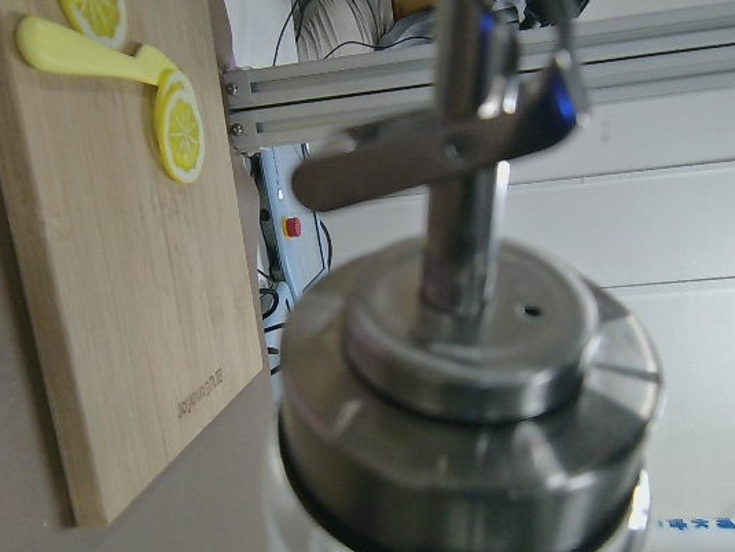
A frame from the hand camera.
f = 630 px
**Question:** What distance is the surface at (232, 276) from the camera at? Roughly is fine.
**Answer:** about 48 centimetres

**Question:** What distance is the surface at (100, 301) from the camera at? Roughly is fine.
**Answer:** about 31 centimetres

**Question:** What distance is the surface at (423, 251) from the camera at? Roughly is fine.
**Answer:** about 16 centimetres

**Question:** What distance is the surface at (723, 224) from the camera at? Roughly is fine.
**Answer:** about 230 centimetres

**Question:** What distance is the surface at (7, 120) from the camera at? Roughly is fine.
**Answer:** about 27 centimetres

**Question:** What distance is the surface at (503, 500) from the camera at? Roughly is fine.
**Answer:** about 14 centimetres

